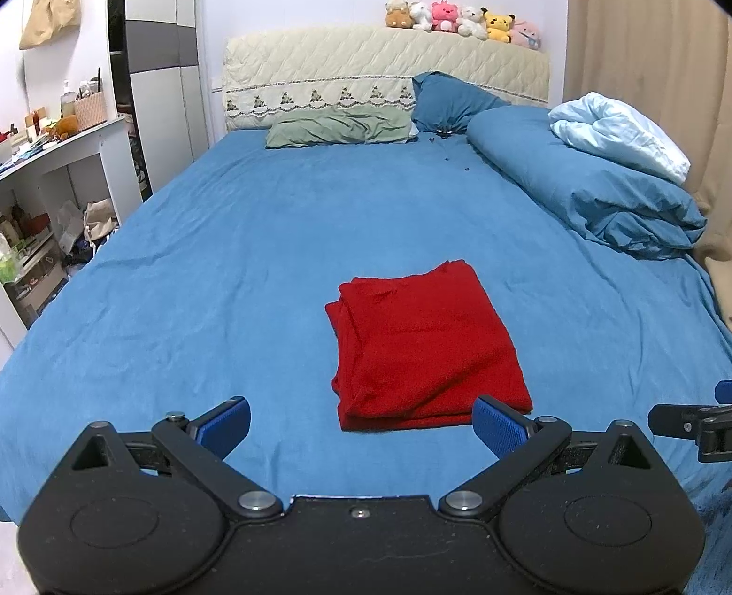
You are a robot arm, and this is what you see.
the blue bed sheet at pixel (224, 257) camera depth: 626 mm.
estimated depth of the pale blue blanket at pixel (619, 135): 630 mm.
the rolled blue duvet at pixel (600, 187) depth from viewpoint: 642 mm.
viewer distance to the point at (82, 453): 63 mm.
